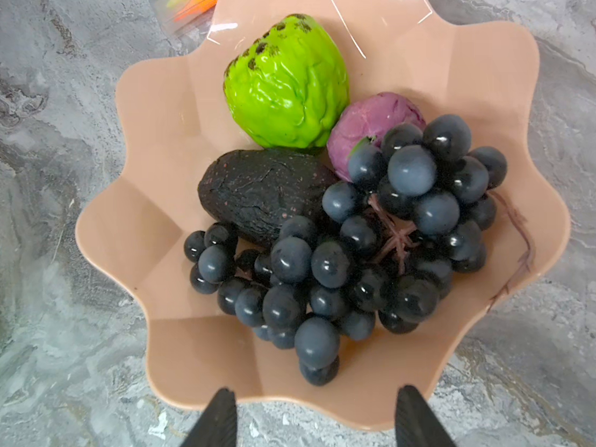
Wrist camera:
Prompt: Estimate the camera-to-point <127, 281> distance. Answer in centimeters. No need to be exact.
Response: Somewhere near 20 cm.

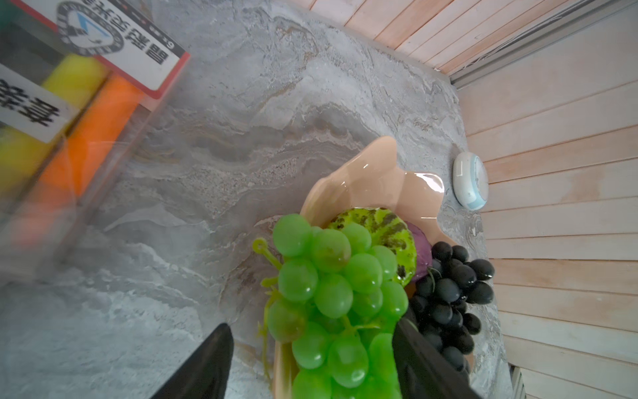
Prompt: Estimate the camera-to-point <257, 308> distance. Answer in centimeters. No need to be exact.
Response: Somewhere near 17 cm.

